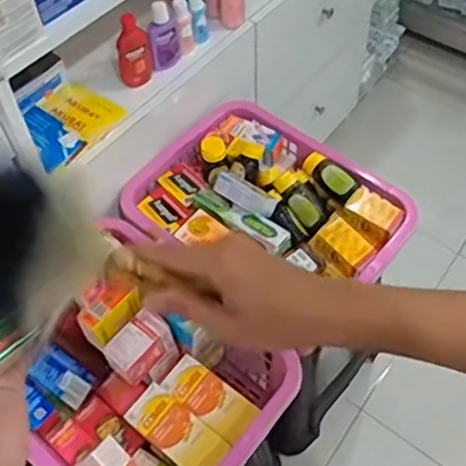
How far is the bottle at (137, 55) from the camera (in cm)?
97.6
